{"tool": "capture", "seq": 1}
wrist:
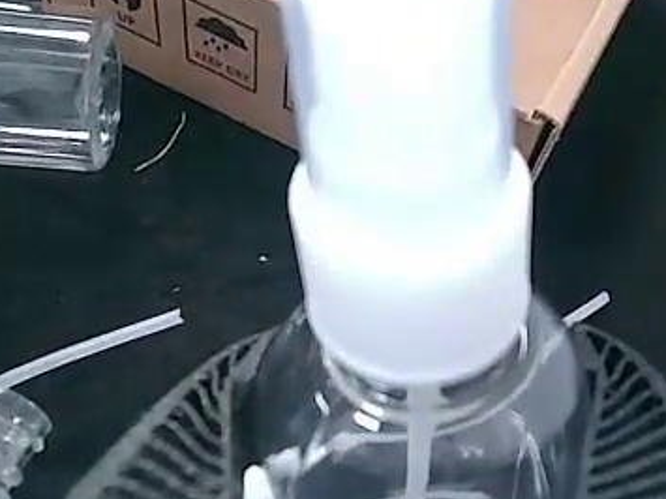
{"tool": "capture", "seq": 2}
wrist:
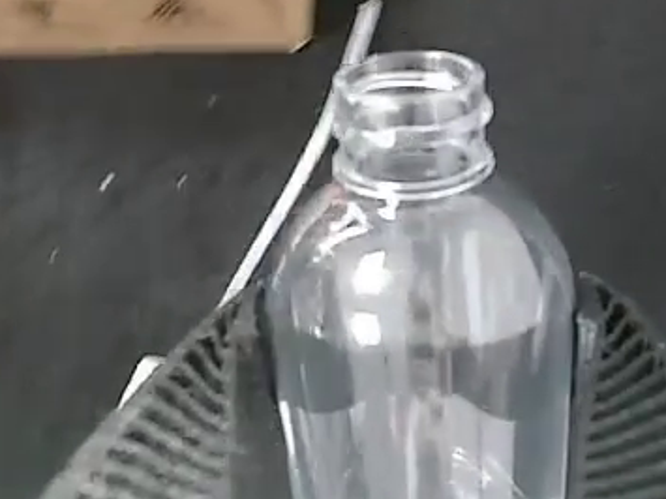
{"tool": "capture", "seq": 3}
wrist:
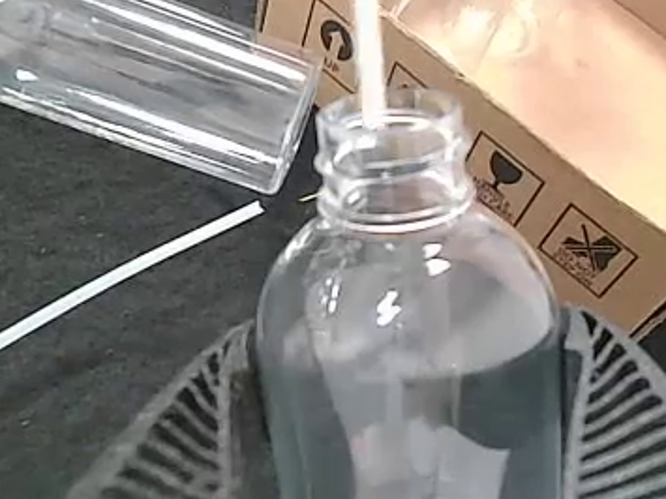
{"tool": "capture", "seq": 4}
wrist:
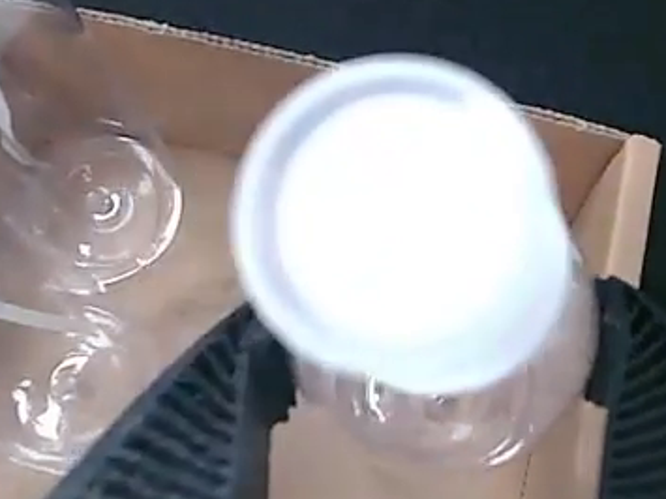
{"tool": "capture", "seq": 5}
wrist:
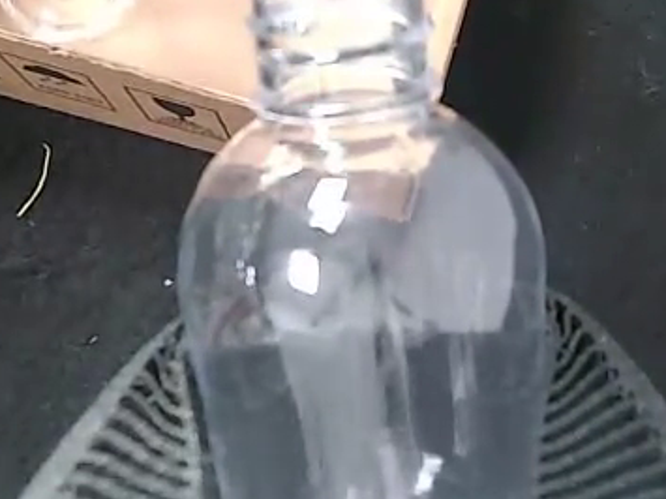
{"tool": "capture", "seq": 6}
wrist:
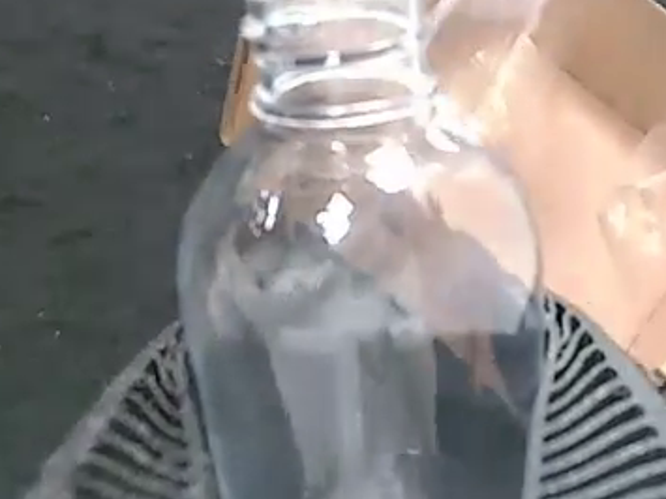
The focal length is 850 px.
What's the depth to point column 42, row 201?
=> 25.4 centimeters
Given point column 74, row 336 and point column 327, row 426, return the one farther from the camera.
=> Point column 74, row 336
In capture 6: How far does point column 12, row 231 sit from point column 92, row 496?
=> 16.7 centimeters
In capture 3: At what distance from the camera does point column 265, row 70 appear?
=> 22.4 centimeters
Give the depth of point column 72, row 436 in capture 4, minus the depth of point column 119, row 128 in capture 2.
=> -4.0 centimeters
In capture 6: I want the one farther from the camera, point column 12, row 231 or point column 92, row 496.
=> Point column 12, row 231
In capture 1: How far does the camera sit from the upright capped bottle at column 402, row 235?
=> 8.3 centimeters
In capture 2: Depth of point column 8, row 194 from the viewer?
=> 23.6 centimeters
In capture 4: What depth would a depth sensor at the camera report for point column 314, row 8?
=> 22.7 centimeters
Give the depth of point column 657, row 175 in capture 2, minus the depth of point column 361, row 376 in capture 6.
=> 10.1 centimeters
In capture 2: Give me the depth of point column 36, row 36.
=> 22.8 centimeters
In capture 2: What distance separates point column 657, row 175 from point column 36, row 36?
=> 16.2 centimeters
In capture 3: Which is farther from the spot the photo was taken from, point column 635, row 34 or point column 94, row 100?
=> Point column 635, row 34
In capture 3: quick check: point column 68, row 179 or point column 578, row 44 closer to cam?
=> Point column 68, row 179
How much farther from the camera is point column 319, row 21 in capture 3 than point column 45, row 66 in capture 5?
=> 3.7 centimeters
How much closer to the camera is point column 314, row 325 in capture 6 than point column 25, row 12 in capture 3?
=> 11.9 centimeters
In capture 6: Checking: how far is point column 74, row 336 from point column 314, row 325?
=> 15.0 centimeters
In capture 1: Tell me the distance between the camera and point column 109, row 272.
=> 21.7 centimeters
